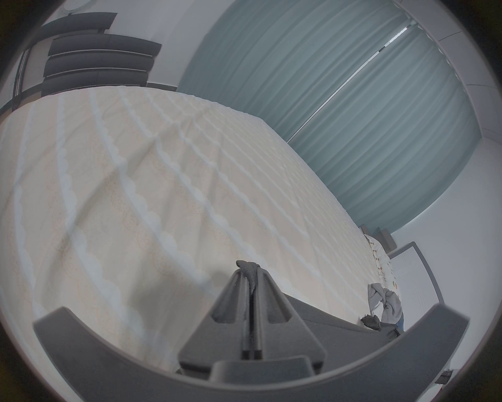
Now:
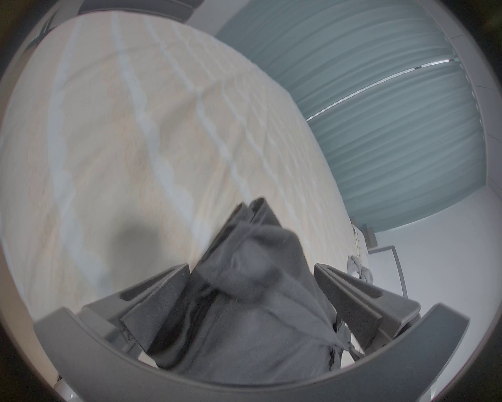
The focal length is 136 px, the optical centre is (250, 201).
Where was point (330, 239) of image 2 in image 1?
[337, 295]
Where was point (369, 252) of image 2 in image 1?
[391, 257]
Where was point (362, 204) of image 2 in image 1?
[370, 209]
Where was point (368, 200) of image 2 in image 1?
[375, 203]
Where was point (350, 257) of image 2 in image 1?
[370, 286]
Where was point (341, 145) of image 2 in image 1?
[332, 155]
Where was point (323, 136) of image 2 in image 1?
[311, 151]
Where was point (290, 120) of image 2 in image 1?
[263, 154]
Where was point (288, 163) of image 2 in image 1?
[253, 237]
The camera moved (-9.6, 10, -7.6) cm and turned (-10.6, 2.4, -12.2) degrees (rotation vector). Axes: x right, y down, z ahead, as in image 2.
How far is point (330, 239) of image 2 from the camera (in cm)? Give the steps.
Match in image 1: (337, 295)
Lens distortion: too large to triangulate
Depth ≈ 38.2 cm
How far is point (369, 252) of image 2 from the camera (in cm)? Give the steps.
Match in image 1: (391, 257)
Lens distortion: too large to triangulate
Depth ≈ 127.7 cm
